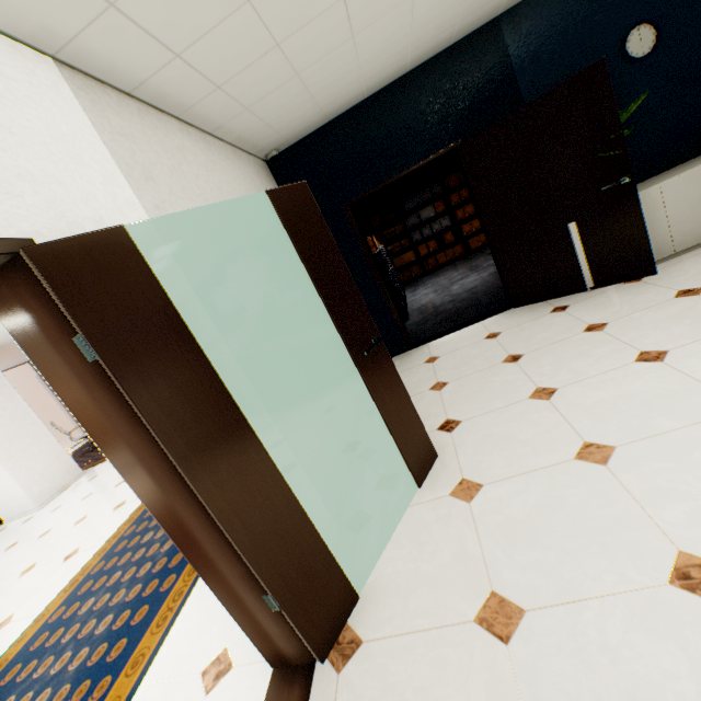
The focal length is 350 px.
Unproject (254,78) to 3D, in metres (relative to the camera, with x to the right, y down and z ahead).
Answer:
(-0.71, -2.01, 2.59)

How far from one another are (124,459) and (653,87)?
5645 mm

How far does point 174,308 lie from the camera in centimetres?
141

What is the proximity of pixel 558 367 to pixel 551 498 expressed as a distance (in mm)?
1399

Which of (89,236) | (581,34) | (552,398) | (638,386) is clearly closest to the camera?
(89,236)

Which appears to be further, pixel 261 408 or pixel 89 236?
pixel 261 408

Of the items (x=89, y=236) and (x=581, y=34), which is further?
(x=581, y=34)

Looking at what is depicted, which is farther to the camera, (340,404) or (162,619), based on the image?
(340,404)

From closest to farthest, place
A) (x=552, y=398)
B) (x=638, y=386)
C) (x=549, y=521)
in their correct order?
(x=549, y=521), (x=638, y=386), (x=552, y=398)

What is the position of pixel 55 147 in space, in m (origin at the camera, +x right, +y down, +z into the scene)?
(-1.24, -0.85, 1.47)

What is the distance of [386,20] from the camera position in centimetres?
270

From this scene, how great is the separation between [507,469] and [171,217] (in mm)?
2523

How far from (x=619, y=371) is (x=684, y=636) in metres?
1.76

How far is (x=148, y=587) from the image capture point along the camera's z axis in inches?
109

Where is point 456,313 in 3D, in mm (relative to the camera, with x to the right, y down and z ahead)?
(1648, -572, 5465)

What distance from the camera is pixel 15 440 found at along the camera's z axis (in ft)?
21.2

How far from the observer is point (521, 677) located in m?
1.27

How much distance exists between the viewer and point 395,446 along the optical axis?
229 cm

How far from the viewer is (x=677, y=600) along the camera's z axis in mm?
1261

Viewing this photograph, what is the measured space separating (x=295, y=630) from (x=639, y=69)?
5681 mm

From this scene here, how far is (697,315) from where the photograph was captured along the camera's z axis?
267 centimetres

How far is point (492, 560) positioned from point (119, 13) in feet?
10.2

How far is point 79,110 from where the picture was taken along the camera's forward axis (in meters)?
1.69
